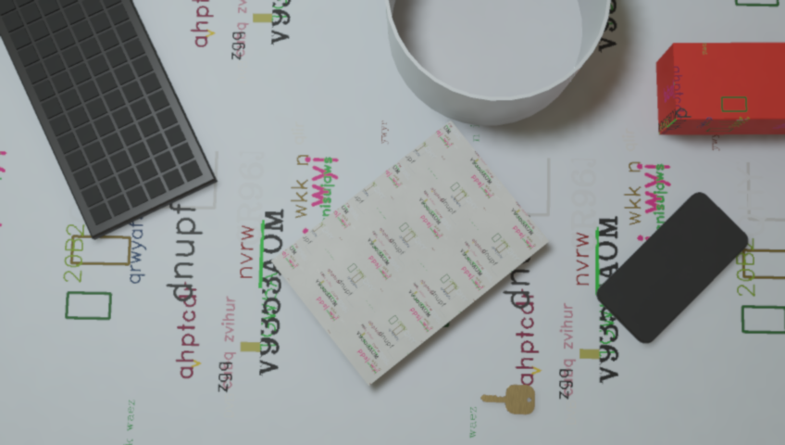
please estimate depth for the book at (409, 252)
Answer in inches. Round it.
41
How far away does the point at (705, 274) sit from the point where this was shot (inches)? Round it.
41
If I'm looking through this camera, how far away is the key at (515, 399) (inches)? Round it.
41
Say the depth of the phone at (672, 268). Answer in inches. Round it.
41
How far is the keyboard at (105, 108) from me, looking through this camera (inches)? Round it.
42
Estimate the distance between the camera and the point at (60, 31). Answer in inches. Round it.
42
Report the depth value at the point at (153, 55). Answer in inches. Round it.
42
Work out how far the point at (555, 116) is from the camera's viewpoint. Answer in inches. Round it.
42
